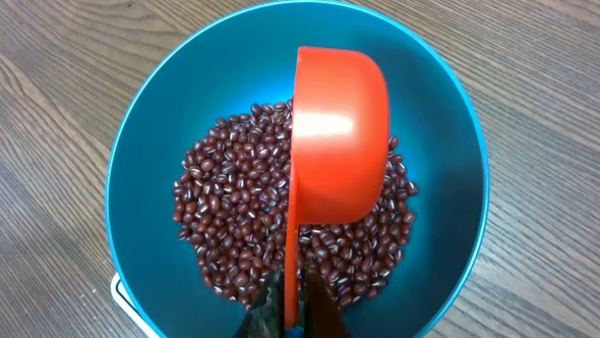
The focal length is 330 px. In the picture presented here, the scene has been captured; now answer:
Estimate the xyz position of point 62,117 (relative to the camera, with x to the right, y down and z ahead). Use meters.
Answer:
(-0.218, -0.047, 0.302)

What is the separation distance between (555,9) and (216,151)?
0.872 feet

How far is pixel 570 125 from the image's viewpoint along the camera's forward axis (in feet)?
0.72

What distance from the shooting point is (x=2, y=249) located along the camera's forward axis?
28.2 cm

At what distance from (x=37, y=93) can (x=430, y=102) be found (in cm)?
35.3

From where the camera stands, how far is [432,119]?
0.16m

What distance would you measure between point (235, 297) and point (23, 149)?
0.878 feet

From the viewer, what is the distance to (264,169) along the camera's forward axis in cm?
19.9

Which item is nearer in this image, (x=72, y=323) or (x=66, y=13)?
(x=72, y=323)

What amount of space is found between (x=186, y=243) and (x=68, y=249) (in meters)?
0.15

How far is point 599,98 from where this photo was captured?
22.1cm

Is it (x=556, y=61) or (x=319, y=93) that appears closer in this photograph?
(x=319, y=93)

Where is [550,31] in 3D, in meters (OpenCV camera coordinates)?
(0.183, -0.101, 0.238)

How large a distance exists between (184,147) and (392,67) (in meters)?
0.13

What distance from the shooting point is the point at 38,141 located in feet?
0.99

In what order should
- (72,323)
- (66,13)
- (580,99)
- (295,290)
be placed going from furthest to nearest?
1. (66,13)
2. (72,323)
3. (580,99)
4. (295,290)

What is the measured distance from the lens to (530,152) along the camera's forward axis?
0.728 ft

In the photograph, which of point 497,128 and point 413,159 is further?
point 497,128

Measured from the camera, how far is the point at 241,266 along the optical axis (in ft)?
0.58

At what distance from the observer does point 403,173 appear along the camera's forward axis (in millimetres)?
188

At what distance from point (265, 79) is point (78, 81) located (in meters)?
0.21

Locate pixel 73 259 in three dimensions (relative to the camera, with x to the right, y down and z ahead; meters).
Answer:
(-0.184, 0.073, 0.268)

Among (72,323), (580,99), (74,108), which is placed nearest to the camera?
(580,99)
